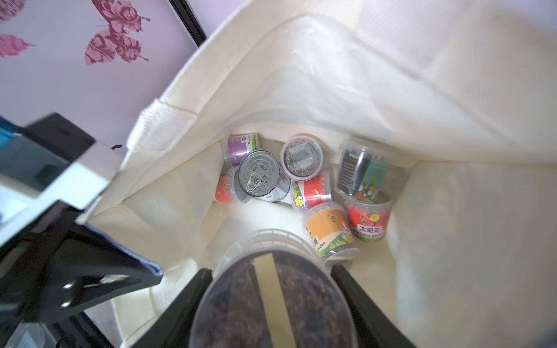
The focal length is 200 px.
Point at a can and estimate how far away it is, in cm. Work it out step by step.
Pixel: (264, 180)
Endpoints: (246, 155), (277, 201)
Size in the image = sqrt((277 - 246)**2 + (201 - 155)**2) = 55 px
True size ~ 8.9 cm
Depth = focal length * true size / size in the image = 200 * 8.9 / 55 = 32.4 cm
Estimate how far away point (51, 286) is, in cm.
13.6
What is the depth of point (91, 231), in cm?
16.0
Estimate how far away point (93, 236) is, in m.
0.16
